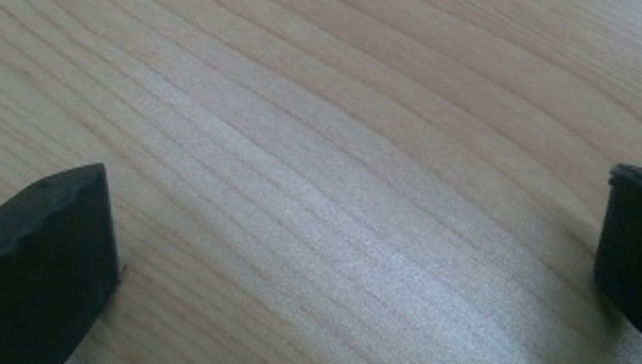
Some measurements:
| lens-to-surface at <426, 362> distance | 9 cm |
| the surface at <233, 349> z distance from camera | 9 cm |
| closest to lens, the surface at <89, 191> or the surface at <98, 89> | the surface at <89, 191> |
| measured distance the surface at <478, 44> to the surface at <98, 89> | 9 cm |
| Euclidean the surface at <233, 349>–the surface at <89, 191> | 4 cm |
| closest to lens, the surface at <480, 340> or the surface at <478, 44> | the surface at <480, 340> |
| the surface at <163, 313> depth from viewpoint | 10 cm |
